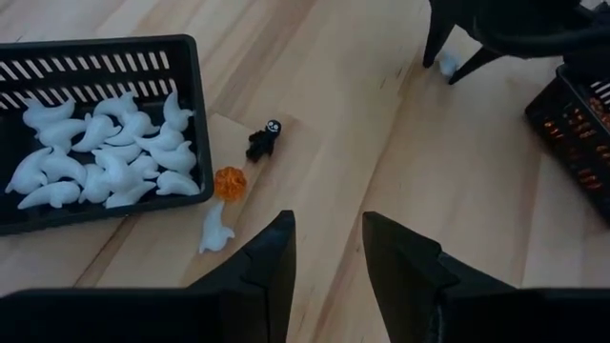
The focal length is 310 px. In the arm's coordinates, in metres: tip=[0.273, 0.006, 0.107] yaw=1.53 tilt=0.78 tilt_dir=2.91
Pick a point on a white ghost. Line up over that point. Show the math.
White ghost: pixel (214, 230)
Spot straight below the gripper: (293, 267)
Offset right in the picture ≈ -0.054 m
Offset up in the picture ≈ 0.023 m
Picture right, in the arm's axes = (cos(yaw), sin(yaw)) = (cos(1.53), sin(1.53)) = (0.041, 0.999)
Picture up, in the arm's axes = (-sin(yaw), cos(yaw)) = (-0.999, 0.041)
Move = offset right × picture right + offset up × picture up = -0.054 × (0.041, 0.999) + 0.023 × (-0.999, 0.041) = (-0.025, -0.053) m
Goal = tip + move = (0.273, 0.006) + (-0.025, -0.053) = (0.248, -0.047) m
Distance to move = √((-0.025)² + (-0.053)²) = 0.059 m
Lined up before moving (within 0.02 m)? 0.059 ≥ 0.02, so no
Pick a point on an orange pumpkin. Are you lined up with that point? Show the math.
Orange pumpkin: pixel (231, 183)
Spot straight below the gripper: (293, 267)
Offset right in the picture ≈ -0.046 m
Offset up in the picture ≈ 0.055 m
Picture right, in the arm's axes = (cos(yaw), sin(yaw)) = (cos(1.53), sin(1.53)) = (0.041, 0.999)
Picture up, in the arm's axes = (-sin(yaw), cos(yaw)) = (-0.999, 0.041)
Move = offset right × picture right + offset up × picture up = -0.046 × (0.041, 0.999) + 0.055 × (-0.999, 0.041) = (-0.057, -0.044) m
Goal = tip + move = (0.273, 0.006) + (-0.057, -0.044) = (0.216, -0.038) m
Distance to move = √((-0.057)² + (-0.044)²) = 0.072 m
Lined up (within 0.02 m)? 0.072 ≥ 0.02, so no
